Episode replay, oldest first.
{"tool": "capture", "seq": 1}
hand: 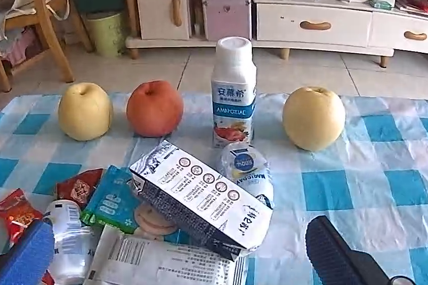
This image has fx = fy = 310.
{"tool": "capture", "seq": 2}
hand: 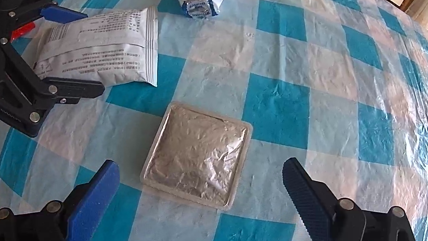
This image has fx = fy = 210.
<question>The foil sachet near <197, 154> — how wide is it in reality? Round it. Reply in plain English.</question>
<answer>I'd put it at 0.06 metres.</answer>
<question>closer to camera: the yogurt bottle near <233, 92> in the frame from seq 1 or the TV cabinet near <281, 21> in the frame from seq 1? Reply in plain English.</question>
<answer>The yogurt bottle is nearer the lens.</answer>
